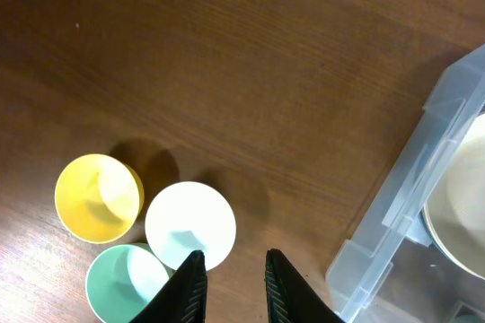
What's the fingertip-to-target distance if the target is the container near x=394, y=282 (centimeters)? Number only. 40.0
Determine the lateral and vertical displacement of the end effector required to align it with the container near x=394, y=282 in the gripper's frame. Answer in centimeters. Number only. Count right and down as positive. [21.6, 25.5]
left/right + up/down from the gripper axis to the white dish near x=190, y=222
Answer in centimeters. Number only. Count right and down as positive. [-7.1, 19.4]
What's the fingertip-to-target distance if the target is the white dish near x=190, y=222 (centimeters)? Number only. 34.1
